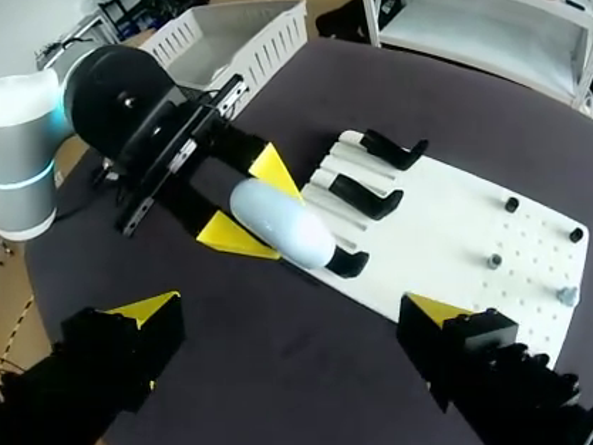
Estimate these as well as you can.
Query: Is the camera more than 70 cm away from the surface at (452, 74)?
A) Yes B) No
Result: B
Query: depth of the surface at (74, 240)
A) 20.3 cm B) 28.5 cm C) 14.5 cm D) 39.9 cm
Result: D
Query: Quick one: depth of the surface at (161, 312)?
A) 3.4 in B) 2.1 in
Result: A
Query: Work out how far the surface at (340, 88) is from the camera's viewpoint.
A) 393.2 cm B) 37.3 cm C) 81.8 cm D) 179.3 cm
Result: B
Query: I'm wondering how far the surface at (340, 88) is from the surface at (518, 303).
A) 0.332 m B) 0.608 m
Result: A
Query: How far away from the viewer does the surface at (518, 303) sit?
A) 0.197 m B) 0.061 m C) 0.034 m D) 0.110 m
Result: A
